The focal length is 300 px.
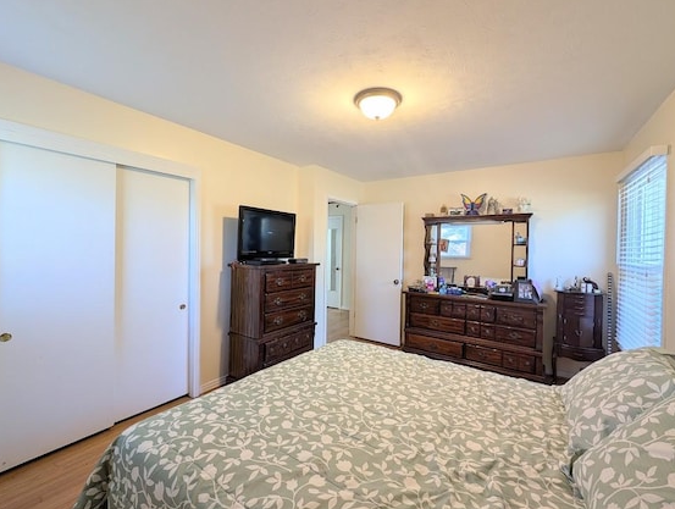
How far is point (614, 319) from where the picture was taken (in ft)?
9.51

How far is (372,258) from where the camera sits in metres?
4.40

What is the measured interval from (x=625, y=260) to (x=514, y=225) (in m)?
1.04

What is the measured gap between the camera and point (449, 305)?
348 cm

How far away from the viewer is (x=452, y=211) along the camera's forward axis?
149 inches

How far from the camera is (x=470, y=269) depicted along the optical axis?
12.3 ft

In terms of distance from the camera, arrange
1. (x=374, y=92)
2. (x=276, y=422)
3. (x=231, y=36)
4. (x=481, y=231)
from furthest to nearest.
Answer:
(x=481, y=231) → (x=374, y=92) → (x=231, y=36) → (x=276, y=422)

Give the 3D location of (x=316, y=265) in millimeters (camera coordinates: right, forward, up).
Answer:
(-220, 3370, -119)

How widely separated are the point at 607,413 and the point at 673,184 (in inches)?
66.7

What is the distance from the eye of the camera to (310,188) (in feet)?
12.3

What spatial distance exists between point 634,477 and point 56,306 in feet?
9.55

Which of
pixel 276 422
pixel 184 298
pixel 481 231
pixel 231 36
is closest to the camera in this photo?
pixel 276 422

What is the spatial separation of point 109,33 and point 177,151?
3.94ft

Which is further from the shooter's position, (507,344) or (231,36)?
(507,344)

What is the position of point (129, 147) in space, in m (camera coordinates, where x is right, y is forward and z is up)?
(-1.59, 2.38, 0.83)

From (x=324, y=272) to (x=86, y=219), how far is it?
94.5 inches

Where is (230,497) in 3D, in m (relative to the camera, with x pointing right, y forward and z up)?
(-0.30, 0.89, -0.69)

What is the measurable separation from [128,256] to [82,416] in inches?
45.5

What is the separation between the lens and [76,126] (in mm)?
2109

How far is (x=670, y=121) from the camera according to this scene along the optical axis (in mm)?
1831

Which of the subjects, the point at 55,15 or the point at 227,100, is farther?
the point at 227,100

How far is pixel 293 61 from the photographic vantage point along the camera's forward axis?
1642 mm

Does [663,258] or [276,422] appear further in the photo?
[663,258]
